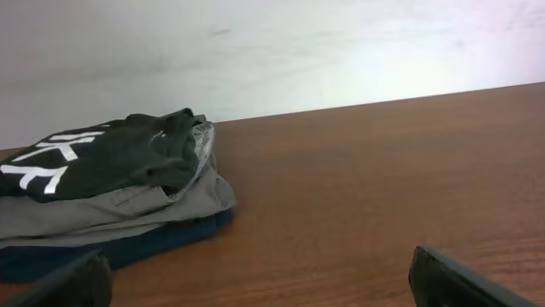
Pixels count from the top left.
> What is the depth value of the spot at [516, 9]?
Roughly 0.565 meters
> What is the depth value of the spot at [459, 13]?
Roughly 0.560 meters
> What is the depth value of the spot at [313, 144]?
Roughly 0.504 meters
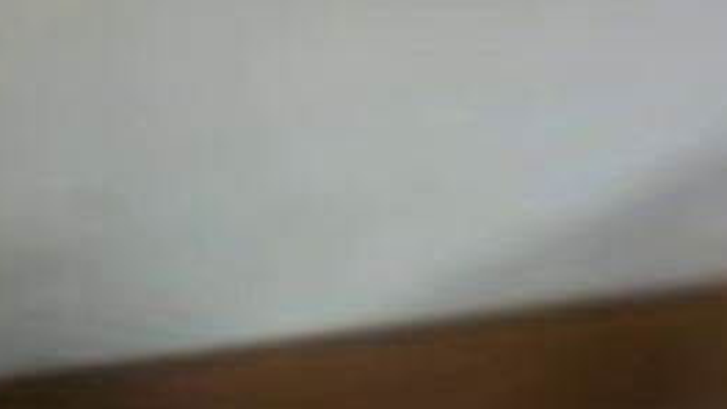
> What is the depth value of the spot at [192, 134]?
Roughly 0.472 meters
> What is the depth value of the spot at [189, 319]?
Roughly 0.601 meters
> What is the depth value of the spot at [579, 297]?
Roughly 0.632 meters
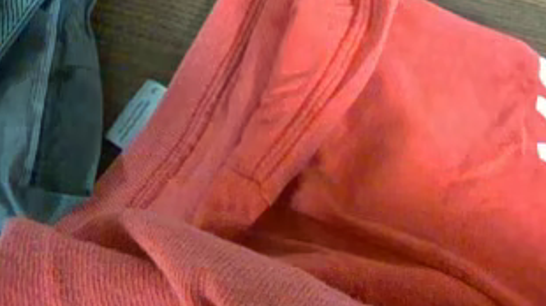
> What is the depth value of the spot at [446, 76]?
Roughly 0.240 meters
> What is the depth value of the spot at [349, 97]?
Roughly 0.224 meters
> What is the depth value of the spot at [9, 7]?
Roughly 0.215 meters
